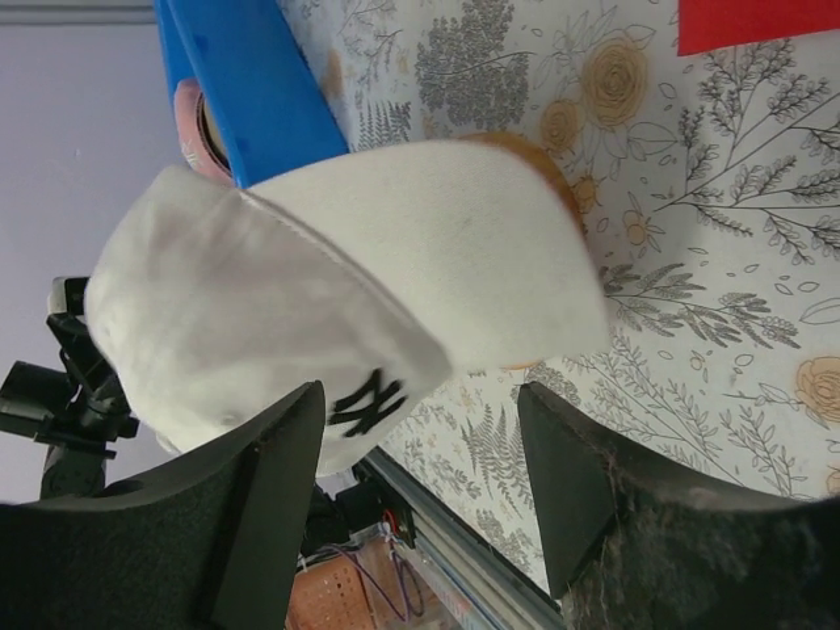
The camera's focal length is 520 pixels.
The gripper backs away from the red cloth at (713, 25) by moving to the left.
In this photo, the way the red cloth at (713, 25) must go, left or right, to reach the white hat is left.
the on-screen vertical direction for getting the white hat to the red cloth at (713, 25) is up
